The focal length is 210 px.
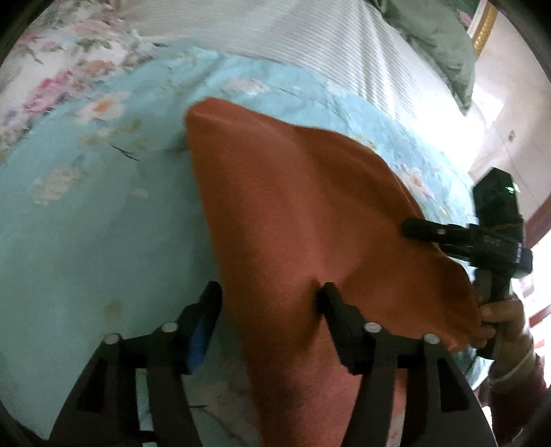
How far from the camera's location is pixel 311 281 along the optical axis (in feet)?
0.40

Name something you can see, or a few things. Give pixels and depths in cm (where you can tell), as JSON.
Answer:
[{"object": "green cushion", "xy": [437, 37]}, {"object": "light blue floral bedsheet", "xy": [86, 224]}, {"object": "white striped pillow", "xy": [310, 37]}, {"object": "orange knitted garment", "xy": [293, 220], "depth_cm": 13.5}]

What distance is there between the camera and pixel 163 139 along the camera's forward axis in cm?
19.6

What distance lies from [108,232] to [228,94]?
271 mm

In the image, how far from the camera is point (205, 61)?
0.32 meters

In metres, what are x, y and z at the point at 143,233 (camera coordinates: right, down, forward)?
(-0.096, 0.002, 0.139)

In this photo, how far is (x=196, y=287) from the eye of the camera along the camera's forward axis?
13.3 cm

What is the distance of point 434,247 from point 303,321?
15.8 cm

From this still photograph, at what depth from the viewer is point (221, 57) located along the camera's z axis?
0.34 metres

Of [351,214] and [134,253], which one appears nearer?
[134,253]

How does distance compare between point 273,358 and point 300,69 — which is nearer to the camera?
point 273,358

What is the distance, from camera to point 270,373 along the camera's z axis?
9.1 centimetres

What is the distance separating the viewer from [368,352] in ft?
0.21

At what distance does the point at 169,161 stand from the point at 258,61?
1.239ft

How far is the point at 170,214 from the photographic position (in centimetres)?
15.6

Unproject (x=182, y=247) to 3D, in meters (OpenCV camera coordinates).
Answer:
(-0.065, 0.012, 0.145)

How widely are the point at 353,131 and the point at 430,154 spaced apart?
348 mm

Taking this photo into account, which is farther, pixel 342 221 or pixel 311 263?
pixel 342 221
